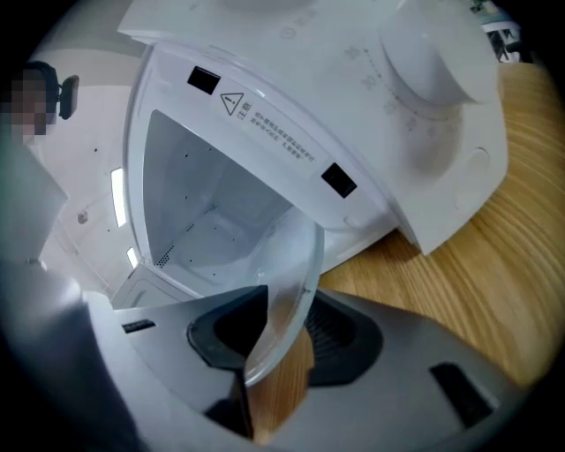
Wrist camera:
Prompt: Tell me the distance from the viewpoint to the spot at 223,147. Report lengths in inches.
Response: 2.7 in

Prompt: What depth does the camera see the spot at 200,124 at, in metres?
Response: 0.059 m

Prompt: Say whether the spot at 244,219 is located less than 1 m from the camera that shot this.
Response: yes

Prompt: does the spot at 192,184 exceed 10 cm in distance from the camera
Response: yes

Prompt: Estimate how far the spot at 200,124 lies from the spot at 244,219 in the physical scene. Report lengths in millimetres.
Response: 360 mm

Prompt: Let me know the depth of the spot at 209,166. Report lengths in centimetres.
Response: 24.3 cm

